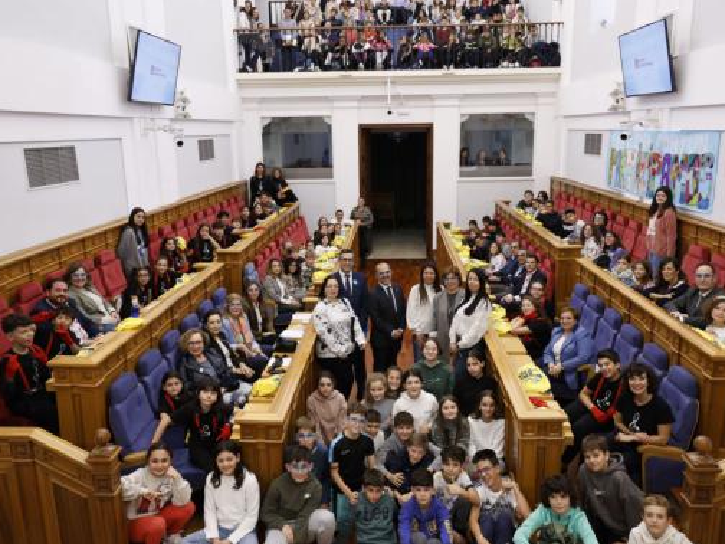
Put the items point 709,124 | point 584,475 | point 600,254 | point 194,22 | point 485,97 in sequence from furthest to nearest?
point 485,97 → point 194,22 → point 600,254 → point 709,124 → point 584,475

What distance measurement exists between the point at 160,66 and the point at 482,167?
787 centimetres

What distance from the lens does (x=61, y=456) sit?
12.4 feet

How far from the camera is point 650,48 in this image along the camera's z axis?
27.2 feet

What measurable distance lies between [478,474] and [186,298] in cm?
349

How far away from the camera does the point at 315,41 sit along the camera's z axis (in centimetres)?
1418

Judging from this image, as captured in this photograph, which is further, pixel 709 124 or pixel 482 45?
pixel 482 45

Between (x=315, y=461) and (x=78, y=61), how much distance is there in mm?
5673

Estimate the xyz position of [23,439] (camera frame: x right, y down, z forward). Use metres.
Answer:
(-1.96, 0.98, 3.81)

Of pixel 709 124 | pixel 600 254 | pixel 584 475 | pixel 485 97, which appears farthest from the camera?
pixel 485 97

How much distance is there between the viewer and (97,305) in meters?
6.21

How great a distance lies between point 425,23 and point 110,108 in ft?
27.6

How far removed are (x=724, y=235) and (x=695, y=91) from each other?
6.45 feet

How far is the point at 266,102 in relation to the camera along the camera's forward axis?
14.5 meters

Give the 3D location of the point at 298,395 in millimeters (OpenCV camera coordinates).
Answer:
(-495, 964, 4969)

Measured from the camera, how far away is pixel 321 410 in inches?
197

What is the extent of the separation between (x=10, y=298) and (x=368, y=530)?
411 cm

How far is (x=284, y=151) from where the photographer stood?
49.9 ft

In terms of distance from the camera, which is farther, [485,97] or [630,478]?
[485,97]

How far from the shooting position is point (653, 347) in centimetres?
493

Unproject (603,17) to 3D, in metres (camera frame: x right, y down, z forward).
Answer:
(4.21, -4.43, 10.72)

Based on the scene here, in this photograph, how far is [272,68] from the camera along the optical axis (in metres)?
14.4
